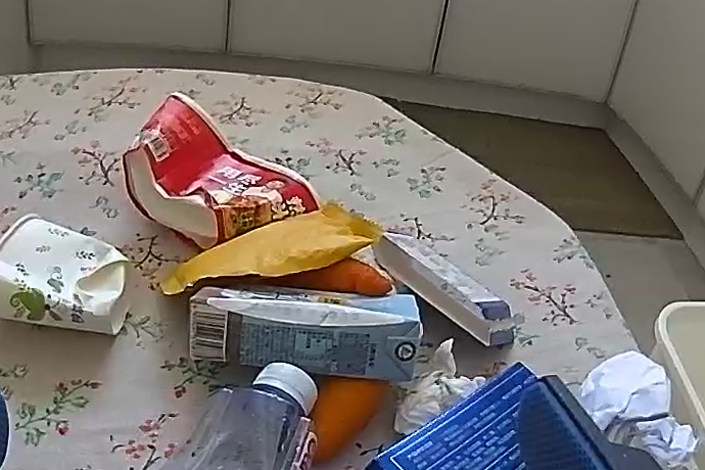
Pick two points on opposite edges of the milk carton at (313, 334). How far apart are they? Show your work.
Actual size ≈ 11.9 cm
Edges: (189, 330), (421, 338)
Apparent size = sqrt((421 - 189)^2 + (338 - 330)^2) = 232 px
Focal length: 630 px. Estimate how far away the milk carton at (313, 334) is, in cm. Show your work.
Distance = focal length * actual size / apparent size = 630 * 11.9 / 232 = 32.3 cm
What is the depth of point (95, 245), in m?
0.389
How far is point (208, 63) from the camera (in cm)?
120.7
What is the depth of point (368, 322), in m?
0.310
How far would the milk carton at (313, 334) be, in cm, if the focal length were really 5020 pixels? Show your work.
Distance = focal length * actual size / apparent size = 5020 * 11.9 / 232 = 257.5 cm
